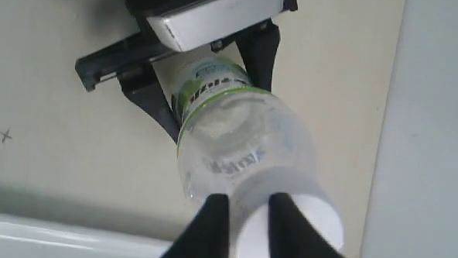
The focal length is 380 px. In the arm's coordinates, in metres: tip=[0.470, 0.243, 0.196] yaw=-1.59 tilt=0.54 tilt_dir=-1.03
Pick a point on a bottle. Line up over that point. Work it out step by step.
Bottle: pixel (246, 149)
Going straight down, the gripper lands at: (251, 223)
Error right in the picture ≈ 0.014 m
Error up in the picture ≈ 0.018 m
Picture right, in the arm's axes = (cos(yaw), sin(yaw)) = (cos(-1.59), sin(-1.59)) = (-0.019, -1.000)
Picture up, in the arm's axes = (-sin(yaw), cos(yaw)) = (1.000, -0.019)
Move = error right × picture right + error up × picture up = 0.014 × (-0.019, -1.000) + 0.018 × (1.000, -0.019) = (0.018, -0.014) m
New position = tip + move = (0.470, 0.243) + (0.018, -0.014) = (0.488, 0.229) m
Length of the move = √(0.018² + (-0.014)²) = 0.023 m
Already lined up (within 0.02 m)? 0.023 ≥ 0.02, so no
